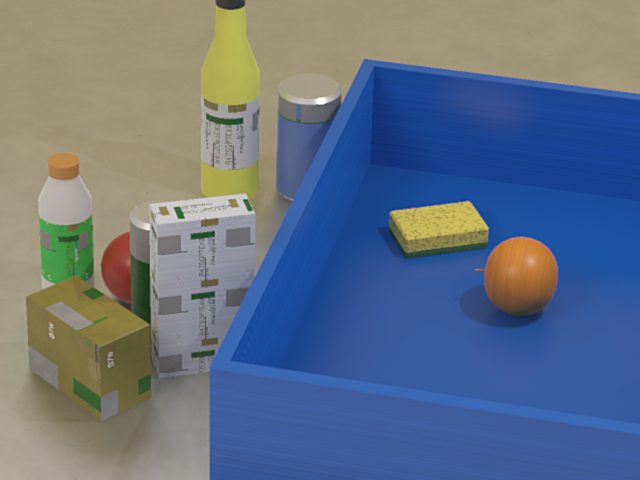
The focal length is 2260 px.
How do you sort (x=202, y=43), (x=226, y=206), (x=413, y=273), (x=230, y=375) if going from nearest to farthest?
(x=230, y=375) < (x=226, y=206) < (x=413, y=273) < (x=202, y=43)

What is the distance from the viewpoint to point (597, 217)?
2333 millimetres

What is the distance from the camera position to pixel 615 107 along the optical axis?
7.605 ft

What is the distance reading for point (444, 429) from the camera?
1.846m

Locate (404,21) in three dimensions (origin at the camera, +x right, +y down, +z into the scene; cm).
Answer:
(10.2, -26.5, 273.4)

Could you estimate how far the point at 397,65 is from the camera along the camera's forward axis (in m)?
2.361

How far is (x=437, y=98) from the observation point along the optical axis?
236.1cm

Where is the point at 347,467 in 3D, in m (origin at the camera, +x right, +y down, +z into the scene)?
(0.023, 0.190, 1.888)

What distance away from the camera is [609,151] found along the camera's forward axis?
2345mm

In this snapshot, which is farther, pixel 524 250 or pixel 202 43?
pixel 202 43

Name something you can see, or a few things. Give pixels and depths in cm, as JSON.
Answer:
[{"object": "box", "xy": [197, 278], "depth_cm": 202.0}, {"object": "bottle", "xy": [65, 223], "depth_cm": 213.6}]

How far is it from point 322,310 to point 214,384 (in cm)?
30.7

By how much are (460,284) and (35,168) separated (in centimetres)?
49.2

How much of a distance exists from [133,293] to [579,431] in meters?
0.481

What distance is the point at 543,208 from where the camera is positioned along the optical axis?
2346mm

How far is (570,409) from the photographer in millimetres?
2035

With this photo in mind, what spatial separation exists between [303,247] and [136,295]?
0.539 ft

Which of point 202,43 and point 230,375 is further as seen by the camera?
point 202,43
